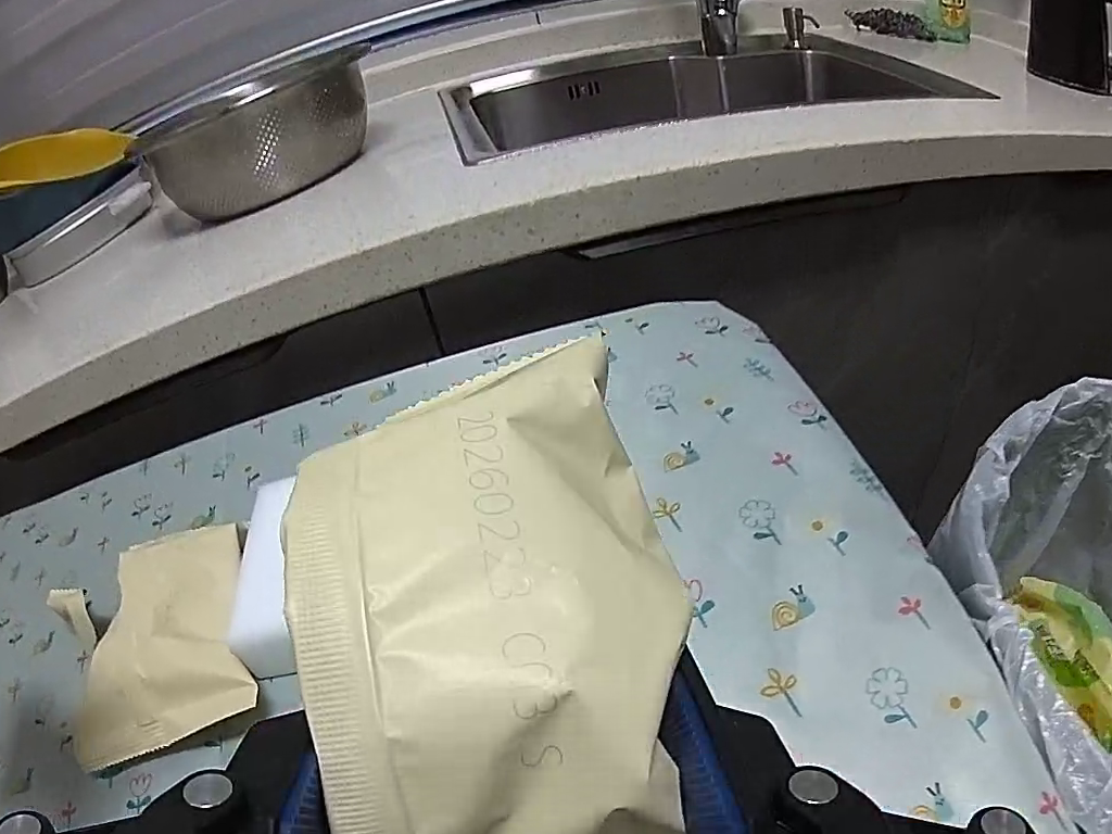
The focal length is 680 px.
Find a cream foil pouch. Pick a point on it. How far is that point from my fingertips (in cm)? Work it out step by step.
Where the fingertips would meet: pixel (517, 680), depth ≈ 12.9 cm
Cream foil pouch: pixel (485, 604), depth ≈ 9.4 cm
Ahead = object depth - fingertip depth = 9.4 - 12.9 = -3.5 cm
Right of the fingertips ≈ -0.5 cm
Down from the fingertips ≈ -2.1 cm
Total distance = √(ahead² + right² + down²) = √((-3.5)² + (-0.5)² + (-2.1)²) = 4.1 cm
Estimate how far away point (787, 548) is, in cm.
26.2
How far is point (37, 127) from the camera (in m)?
0.750
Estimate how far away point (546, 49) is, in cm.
80.2
